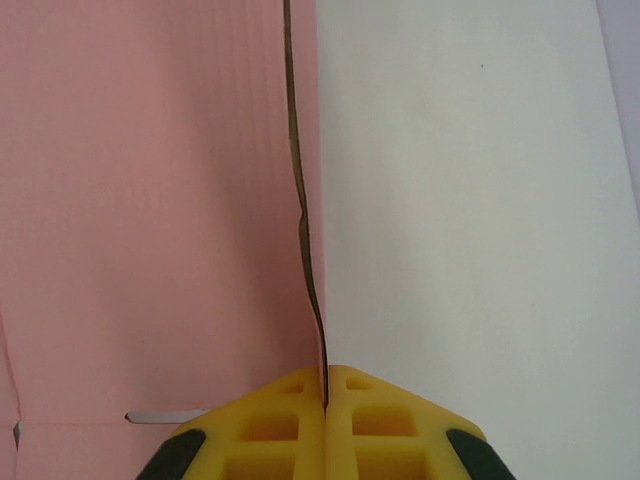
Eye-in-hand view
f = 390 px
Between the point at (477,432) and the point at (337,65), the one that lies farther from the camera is the point at (337,65).
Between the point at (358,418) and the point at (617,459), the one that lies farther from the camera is the point at (617,459).
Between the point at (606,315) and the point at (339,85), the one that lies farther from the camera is the point at (606,315).
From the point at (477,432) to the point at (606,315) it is 38.1 cm.
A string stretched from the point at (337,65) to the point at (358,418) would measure 17.8 cm.
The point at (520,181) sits 28.9 cm from the camera.
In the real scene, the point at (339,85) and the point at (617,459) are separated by 40.7 cm, point to point.
